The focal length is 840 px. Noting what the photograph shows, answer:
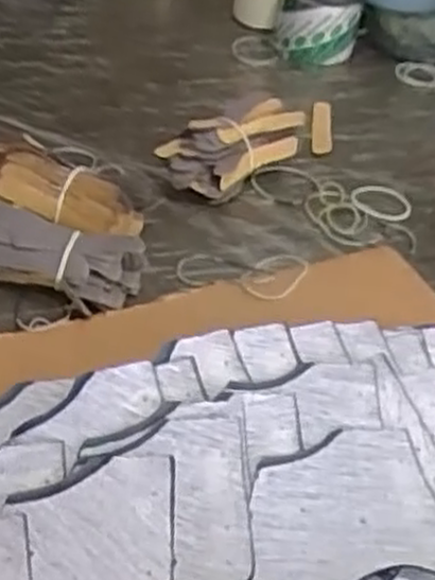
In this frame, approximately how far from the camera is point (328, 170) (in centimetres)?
73.4

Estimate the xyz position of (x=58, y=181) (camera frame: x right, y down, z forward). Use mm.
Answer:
(-113, -76, 597)

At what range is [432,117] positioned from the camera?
841 millimetres

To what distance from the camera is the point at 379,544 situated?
39.8cm

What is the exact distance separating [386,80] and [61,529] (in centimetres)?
61.3

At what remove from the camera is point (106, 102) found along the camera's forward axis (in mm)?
789

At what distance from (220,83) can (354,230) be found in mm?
251

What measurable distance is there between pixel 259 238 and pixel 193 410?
9.22 inches

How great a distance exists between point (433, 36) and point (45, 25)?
0.391 meters

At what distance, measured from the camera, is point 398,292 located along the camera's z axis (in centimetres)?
59.6

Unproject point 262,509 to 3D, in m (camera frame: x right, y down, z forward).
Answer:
(0.022, 0.109, 0.412)

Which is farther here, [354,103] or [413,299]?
[354,103]

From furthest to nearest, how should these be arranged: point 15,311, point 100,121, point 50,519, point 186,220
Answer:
point 100,121
point 186,220
point 15,311
point 50,519

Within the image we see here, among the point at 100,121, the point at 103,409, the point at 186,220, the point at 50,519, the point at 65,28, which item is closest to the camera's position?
the point at 50,519

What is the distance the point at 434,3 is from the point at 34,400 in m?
0.597

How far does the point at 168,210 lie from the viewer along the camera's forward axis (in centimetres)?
66.5

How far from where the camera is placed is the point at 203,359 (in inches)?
18.95

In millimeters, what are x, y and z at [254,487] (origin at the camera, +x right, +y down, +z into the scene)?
(18, 100, 422)

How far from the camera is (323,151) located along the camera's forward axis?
760mm

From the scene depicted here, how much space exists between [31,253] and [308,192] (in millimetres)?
251

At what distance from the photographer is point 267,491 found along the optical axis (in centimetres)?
42.2

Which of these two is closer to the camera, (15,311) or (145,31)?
(15,311)

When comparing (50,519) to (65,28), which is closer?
(50,519)
